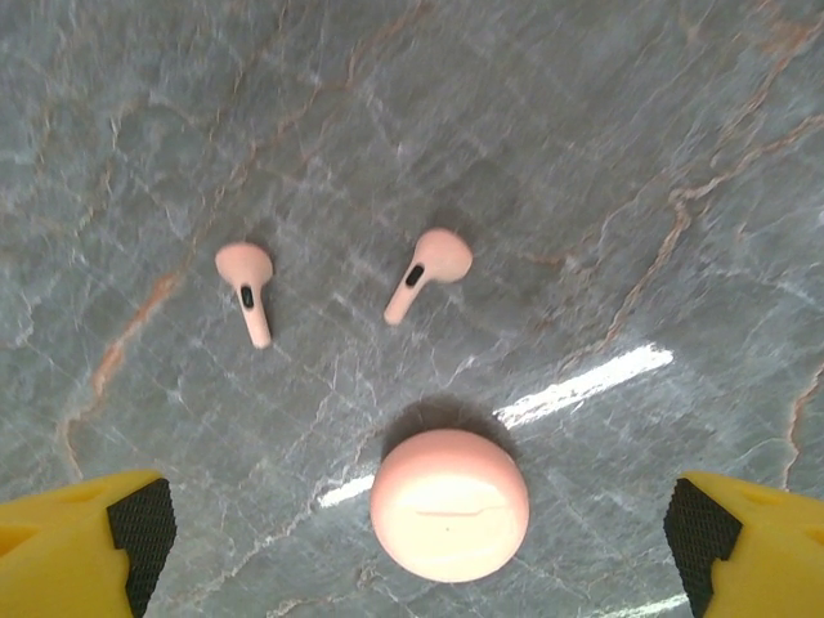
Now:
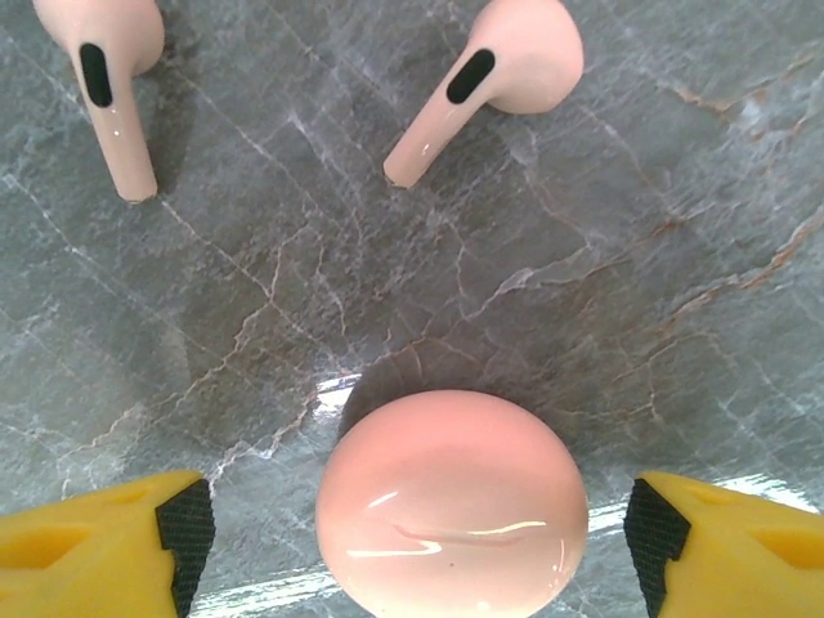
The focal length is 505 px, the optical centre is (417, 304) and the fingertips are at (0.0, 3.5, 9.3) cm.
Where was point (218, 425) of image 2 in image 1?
[310, 467]
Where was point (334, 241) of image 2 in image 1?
[364, 354]
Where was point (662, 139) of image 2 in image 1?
[527, 280]
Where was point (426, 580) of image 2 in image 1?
[434, 539]
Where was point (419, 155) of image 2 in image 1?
[399, 309]
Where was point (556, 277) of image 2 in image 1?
[488, 359]
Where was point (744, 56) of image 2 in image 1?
[558, 236]
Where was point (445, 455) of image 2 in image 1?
[436, 465]
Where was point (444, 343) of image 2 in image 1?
[432, 403]
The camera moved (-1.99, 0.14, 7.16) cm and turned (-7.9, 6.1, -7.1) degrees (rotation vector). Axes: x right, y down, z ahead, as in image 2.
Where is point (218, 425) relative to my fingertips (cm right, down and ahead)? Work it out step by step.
Same point in image 1: (310, 467)
Lens distortion: small
Corrected for the turn = (310, 467) rotated by (7.9, -6.1, 7.1) degrees = (242, 379)
Parallax in y = 379 - 425 = -46 px
Pixels from centre = 379 - 304 = 75 px
Depth = (focal length · move down - pixels from centre · move ahead) / parallax = (505 · 0.14 - 75 · 7.16) / (-46) = (70.7 - 537) / (-46) = -466.3 / (-46) = 10.1 cm
Right of the camera = (x - centre x) · depth / focal length = (218 - 417) · 10.1 / 505 = -4.0 cm
Down from the camera = (y - centre y) · depth / focal length = (425 - 304) · 10.1 / 505 = 2.4 cm
From the fingertips = (right, down, depth) - fingertips = (-4.0, 2.4, 10.1) - (0.0, 3.5, 9.3) = (-4.0, -1.1, 0.8) cm
Would the fingertips close on that exact spot? maybe
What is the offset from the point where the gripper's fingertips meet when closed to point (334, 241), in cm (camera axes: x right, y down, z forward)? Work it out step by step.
Same point in image 1: (364, 354)
Lens distortion: small
Corrected for the turn = (364, 354) rotated by (7.9, -6.1, 7.1) degrees = (308, 274)
Parallax in y = 274 - 241 = 33 px
Pixels from centre = 274 - 304 = -30 px
Depth = (focal length · move down - pixels from centre · move ahead) / parallax = (505 · 0.14 - (-30) · 7.16) / 33 = (70.7 - (-214.8)) / 33 = 285.5 / 33 = 8.7 cm
Right of the camera = (x - centre x) · depth / focal length = (334 - 417) · 8.7 / 505 = -1.4 cm
Down from the camera = (y - centre y) · depth / focal length = (241 - 304) · 8.7 / 505 = -1.1 cm
From the fingertips = (right, down, depth) - fingertips = (-1.4, -1.1, 8.7) - (0.0, 3.5, 9.3) = (-1.4, -4.6, -0.6) cm
Would the fingertips close on that exact spot? no
